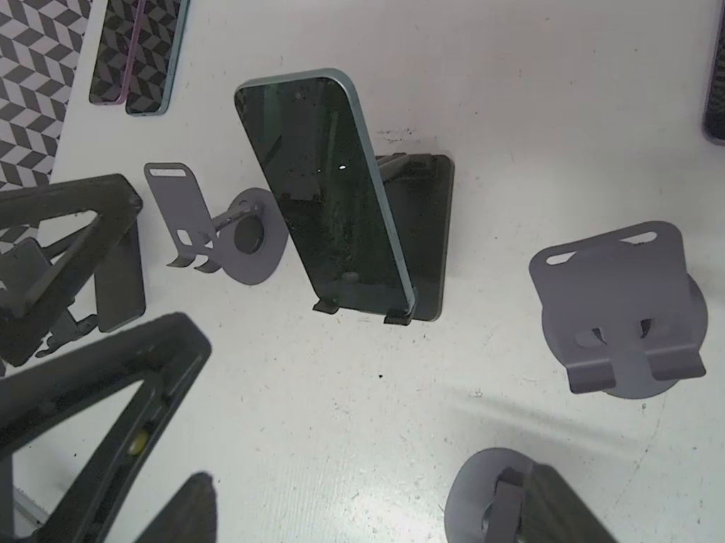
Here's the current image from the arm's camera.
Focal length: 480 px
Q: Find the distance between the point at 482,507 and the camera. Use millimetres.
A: 320 mm
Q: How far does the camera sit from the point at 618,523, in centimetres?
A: 28.4 cm
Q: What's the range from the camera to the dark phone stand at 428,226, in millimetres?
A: 346 mm
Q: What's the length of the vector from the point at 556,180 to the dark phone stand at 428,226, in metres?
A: 0.089 m
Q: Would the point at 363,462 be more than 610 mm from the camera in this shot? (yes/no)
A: no
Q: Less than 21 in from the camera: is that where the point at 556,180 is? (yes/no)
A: yes
